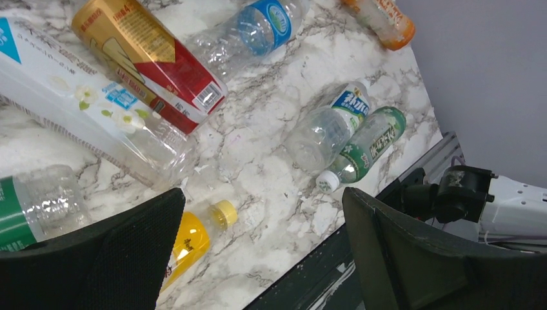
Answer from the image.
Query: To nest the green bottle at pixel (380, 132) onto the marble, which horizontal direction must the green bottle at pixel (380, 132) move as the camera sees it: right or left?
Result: left
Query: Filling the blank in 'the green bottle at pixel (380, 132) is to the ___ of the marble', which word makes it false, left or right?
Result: left
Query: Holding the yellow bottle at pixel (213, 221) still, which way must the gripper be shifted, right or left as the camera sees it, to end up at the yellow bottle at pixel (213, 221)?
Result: left
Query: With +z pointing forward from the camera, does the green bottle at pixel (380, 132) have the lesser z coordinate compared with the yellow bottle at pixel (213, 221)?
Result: no
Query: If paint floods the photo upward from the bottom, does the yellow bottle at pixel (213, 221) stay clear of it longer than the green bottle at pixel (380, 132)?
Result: no
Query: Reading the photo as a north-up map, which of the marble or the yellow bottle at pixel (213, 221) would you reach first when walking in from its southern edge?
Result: the yellow bottle
